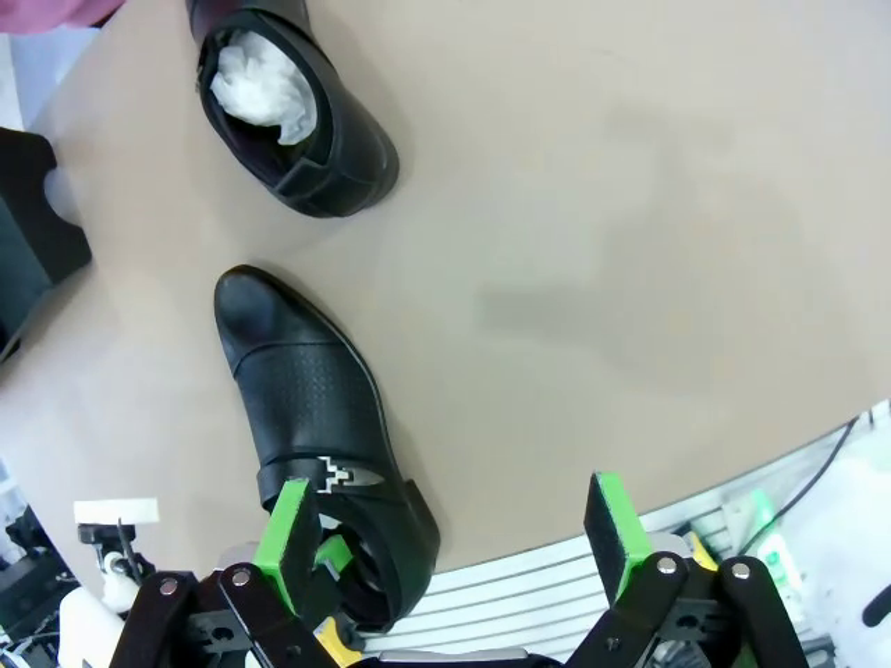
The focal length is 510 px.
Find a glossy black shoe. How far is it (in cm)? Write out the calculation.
Pixel: (311, 395)
Endpoints: (259, 471), (383, 417)
Apparent size = sqrt((383 - 259)^2 + (471 - 417)^2) = 135 px
True size: about 9.3 cm
Depth = focal length * true size / apparent size = 510 * 9.3 / 135 = 35.1 cm
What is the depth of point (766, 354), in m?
0.29
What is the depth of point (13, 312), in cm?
37.5
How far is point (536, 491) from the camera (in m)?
0.35
